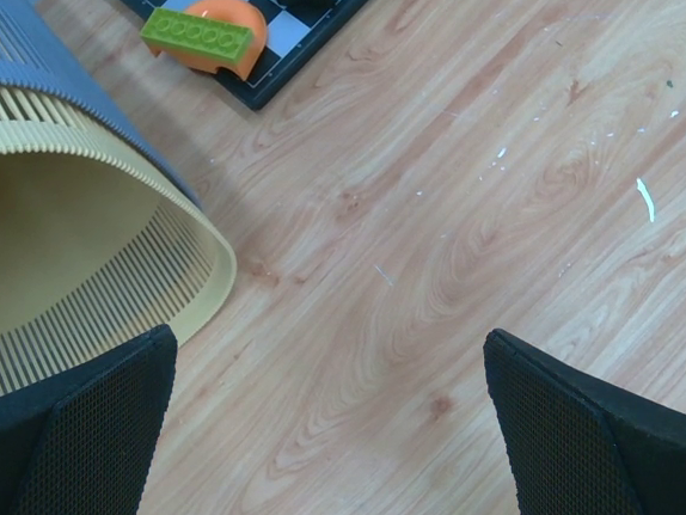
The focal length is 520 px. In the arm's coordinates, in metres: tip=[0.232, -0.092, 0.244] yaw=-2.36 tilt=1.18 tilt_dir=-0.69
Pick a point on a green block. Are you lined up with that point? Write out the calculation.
Green block: at (175, 30)
Going straight down, the gripper lands at: (406, 392)
Gap right in the image ≈ -0.180 m
Gap up in the image ≈ 0.294 m
Image right, in the arm's axes = (cos(yaw), sin(yaw)) = (cos(-2.36), sin(-2.36)) = (-0.710, -0.704)
Image up, in the arm's axes = (-sin(yaw), cos(yaw)) = (0.704, -0.710)
Move = gap right × image right + gap up × image up = -0.180 × (-0.710, -0.704) + 0.294 × (0.704, -0.710) = (0.335, -0.082) m
Goal = tip + move = (0.232, -0.092) + (0.335, -0.082) = (0.567, -0.174) m
Length of the move = √(0.335² + (-0.082)²) = 0.345 m
Lined up (within 0.02 m)? 0.345 ≥ 0.02, so no
